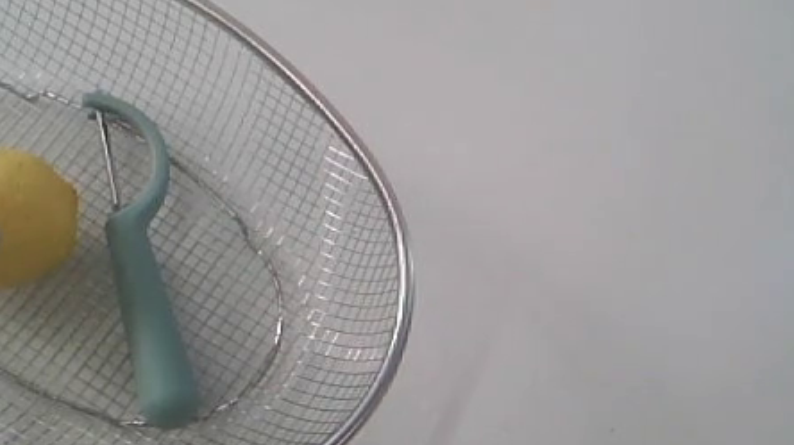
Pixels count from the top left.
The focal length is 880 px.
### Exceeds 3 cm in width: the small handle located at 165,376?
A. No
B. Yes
A. No

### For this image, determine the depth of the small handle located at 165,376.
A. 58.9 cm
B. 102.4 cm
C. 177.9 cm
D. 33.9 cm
D. 33.9 cm

